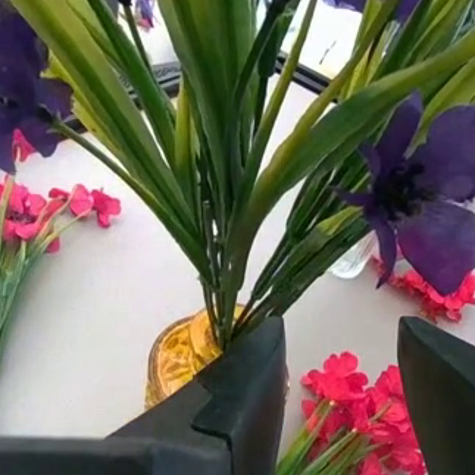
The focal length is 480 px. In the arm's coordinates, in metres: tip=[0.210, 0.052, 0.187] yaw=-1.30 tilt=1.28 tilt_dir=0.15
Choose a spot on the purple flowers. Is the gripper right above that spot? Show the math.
Purple flowers: pixel (419, 202)
Spot straight below the gripper: (342, 347)
Gap right in the image ~ -0.002 m
Gap up in the image ~ -0.001 m
Image right, in the arm's axes = (cos(yaw), sin(yaw)) = (cos(-1.30), sin(-1.30)) = (0.267, -0.964)
Image up, in the arm's axes = (-sin(yaw), cos(yaw)) = (0.964, 0.267)
Move = gap right * image right + gap up * image up = -0.002 * (0.267, -0.964) + (-0.001) * (0.964, 0.267) = (-0.001, 0.002) m
New position = tip + move = (0.210, 0.052) + (-0.001, 0.002) = (0.209, 0.054) m
Distance to move = sqrt((-0.001)**2 + 0.002**2) = 0.002 m
Lined up (within 0.02 m)? 0.002 < 0.02, so yes
